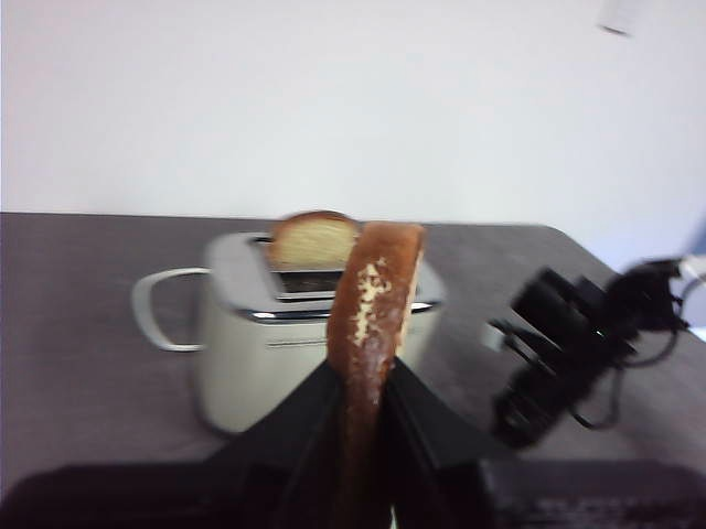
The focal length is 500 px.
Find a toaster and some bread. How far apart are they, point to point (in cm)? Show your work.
Toaster: pixel (263, 314), depth ≈ 45.2 cm
Bread: pixel (314, 239), depth ≈ 54.5 cm
Gap in the image plane ≈ 8.2 cm
Depth gap = 54.5 - 45.2 = 9.3 cm
Straight-line distance = sqrt(gap in the image plane^2 + depth gap^2) = sqrt(8.2^2 + 9.3^2) = 12.4 cm
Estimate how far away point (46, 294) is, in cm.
65.9
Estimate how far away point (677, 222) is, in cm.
162.2
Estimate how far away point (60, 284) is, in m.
0.68
